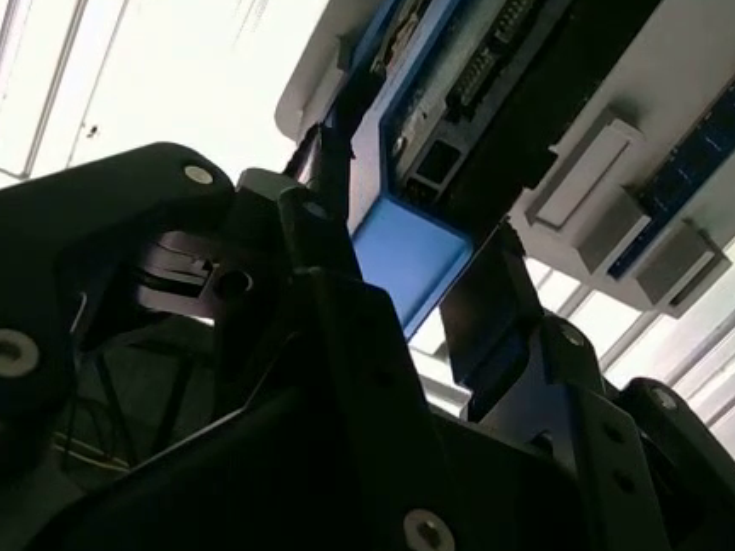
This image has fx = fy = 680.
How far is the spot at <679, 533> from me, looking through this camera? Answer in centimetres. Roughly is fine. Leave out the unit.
10
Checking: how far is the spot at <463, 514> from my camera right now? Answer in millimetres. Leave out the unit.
69
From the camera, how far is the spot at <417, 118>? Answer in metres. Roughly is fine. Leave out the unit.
0.13
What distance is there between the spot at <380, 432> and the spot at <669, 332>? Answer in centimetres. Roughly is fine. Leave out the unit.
32
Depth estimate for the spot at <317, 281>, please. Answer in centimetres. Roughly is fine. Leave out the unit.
9
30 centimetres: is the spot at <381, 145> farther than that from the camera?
No
